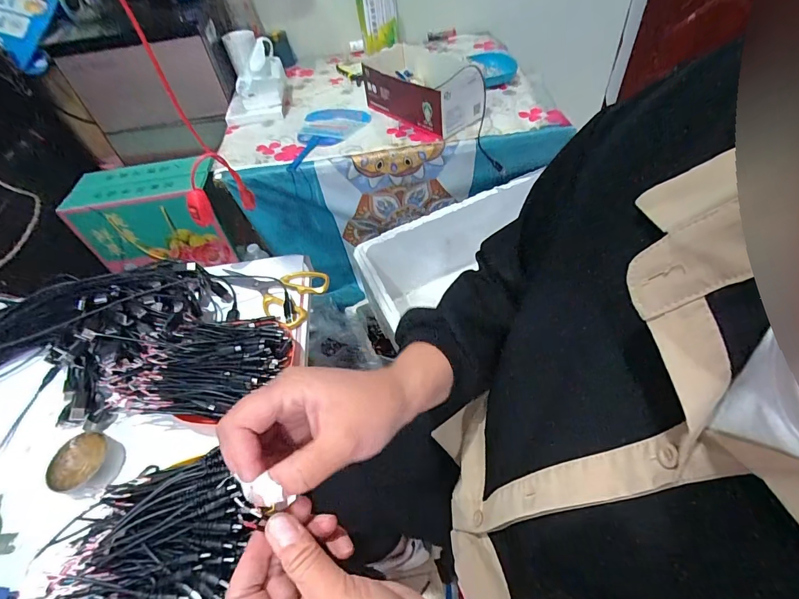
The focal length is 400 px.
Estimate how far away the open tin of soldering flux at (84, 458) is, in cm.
43.1
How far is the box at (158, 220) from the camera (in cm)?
100.3
